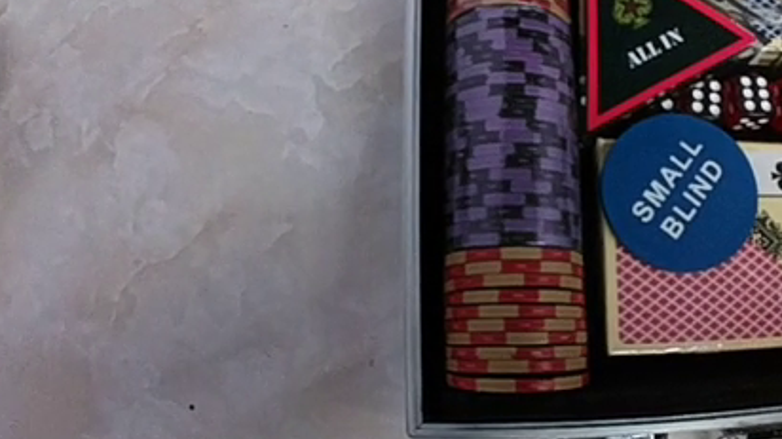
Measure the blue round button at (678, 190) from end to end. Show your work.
Physical size: about 4.7 cm
Endpoints: (678, 114), (678, 270)
Size in pixels = 270 - 114 = 156 px
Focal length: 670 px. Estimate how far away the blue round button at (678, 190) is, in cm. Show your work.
Distance = focal length * physical size / size in pixels = 670 * 4.7 / 156 = 20.2 cm
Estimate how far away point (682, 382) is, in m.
0.181
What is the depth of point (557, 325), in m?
0.170
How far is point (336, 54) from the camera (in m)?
0.230
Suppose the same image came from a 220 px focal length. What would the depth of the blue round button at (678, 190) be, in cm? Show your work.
Distance = focal length * physical size / size in pixels = 220 * 4.7 / 156 = 6.6 cm
